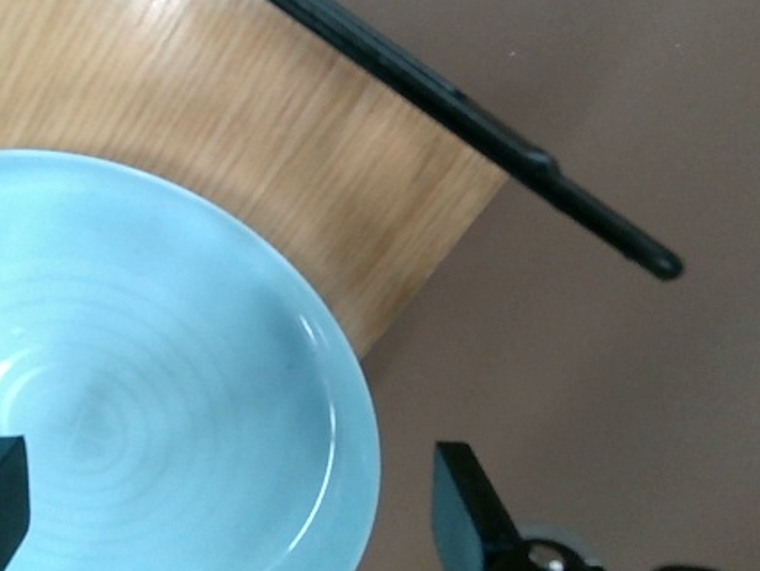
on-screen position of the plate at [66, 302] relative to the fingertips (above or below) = Above
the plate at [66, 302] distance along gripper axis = 3.8 cm
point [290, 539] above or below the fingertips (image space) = Below
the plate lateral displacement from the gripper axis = Left by 5.1 cm
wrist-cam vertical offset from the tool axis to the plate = Up by 2.9 cm
